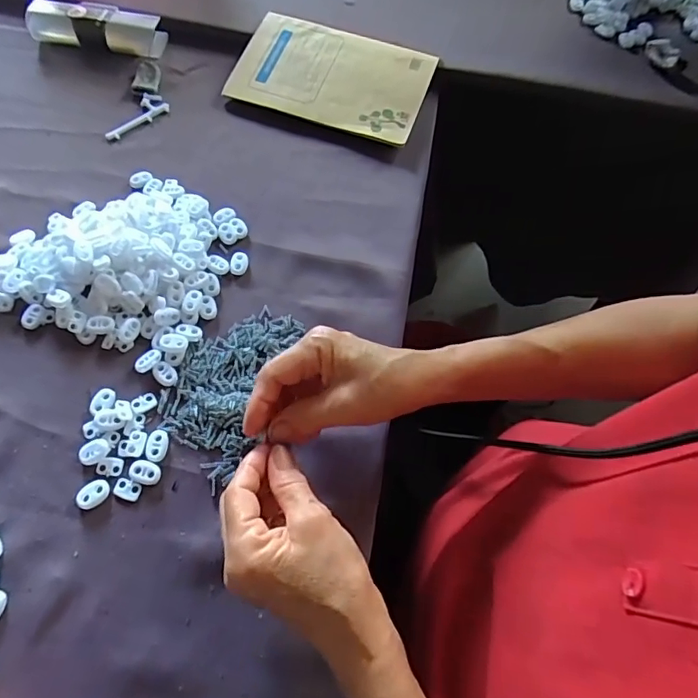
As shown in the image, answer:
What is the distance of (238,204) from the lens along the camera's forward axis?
1.553 ft

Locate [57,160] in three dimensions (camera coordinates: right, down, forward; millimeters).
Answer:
(-299, -194, 478)

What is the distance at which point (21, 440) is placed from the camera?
366mm

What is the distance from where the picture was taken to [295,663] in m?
0.34

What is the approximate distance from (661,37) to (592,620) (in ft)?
2.21

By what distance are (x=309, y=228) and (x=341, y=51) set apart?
23.6cm

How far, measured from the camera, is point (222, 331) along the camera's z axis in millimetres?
420

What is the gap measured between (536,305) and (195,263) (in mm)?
783

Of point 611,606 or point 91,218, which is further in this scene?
point 91,218

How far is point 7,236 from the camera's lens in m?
0.44

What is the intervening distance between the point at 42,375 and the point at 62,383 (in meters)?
0.02

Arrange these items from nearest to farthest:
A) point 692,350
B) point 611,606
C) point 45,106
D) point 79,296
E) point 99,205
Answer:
1. point 611,606
2. point 692,350
3. point 79,296
4. point 99,205
5. point 45,106

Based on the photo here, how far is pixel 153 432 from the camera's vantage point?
376 millimetres

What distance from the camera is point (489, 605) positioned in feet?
1.07

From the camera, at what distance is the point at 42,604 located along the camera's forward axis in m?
0.33

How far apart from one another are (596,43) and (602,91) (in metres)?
0.08

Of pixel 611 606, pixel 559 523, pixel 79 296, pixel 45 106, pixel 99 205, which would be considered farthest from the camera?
pixel 45 106

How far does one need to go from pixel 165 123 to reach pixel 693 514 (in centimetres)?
54.2

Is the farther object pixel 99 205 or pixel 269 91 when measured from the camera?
pixel 269 91

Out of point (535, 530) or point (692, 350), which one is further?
point (692, 350)

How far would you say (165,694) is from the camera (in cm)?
32.0

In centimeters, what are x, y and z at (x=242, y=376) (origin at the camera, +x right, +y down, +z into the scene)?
(-8.6, 2.0, 40.4)

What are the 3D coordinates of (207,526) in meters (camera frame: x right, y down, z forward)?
(-0.099, 0.121, 0.357)
